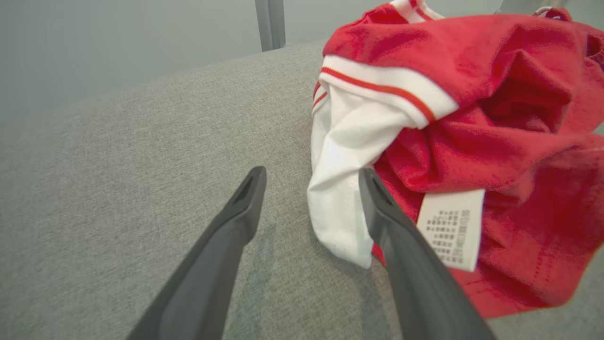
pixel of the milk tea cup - Not in view
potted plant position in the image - Potted plant not visible
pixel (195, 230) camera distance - 13.3 cm
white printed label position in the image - (450, 229)
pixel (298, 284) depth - 11.5 cm
